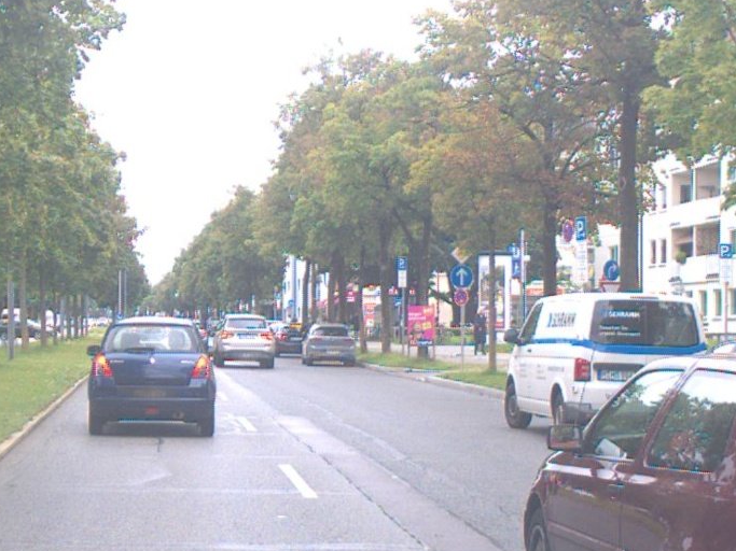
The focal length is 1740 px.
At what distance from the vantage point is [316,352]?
60.8 m

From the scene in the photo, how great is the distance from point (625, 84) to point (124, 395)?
12250mm

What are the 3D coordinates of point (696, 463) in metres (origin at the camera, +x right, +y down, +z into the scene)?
(1.32, 0.72, 7.16)

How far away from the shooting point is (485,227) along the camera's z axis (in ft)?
144

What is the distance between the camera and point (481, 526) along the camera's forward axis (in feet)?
44.2

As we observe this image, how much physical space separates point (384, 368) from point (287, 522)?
43.8 m

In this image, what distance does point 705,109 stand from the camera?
22605mm

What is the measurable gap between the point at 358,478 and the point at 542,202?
22.7 m

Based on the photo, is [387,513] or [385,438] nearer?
[387,513]

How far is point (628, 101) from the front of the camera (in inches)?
1209

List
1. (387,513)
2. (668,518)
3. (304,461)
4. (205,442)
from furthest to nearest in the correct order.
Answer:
(205,442) > (304,461) > (387,513) > (668,518)

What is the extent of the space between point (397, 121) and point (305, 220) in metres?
14.8

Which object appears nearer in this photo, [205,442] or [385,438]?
[205,442]

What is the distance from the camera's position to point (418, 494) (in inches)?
619

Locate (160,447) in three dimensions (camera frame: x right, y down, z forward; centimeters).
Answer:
(-246, 195, 2049)

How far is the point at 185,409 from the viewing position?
854 inches

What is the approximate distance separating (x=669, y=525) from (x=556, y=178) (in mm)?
30079

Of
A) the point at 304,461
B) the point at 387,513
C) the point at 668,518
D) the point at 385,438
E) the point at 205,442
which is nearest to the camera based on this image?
the point at 668,518

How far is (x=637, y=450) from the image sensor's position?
8115 millimetres

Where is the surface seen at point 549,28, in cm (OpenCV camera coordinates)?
(342, -449, 3383)

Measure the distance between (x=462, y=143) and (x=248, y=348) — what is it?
18032mm

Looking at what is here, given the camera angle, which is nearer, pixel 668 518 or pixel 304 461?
pixel 668 518

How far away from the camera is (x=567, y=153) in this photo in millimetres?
37068
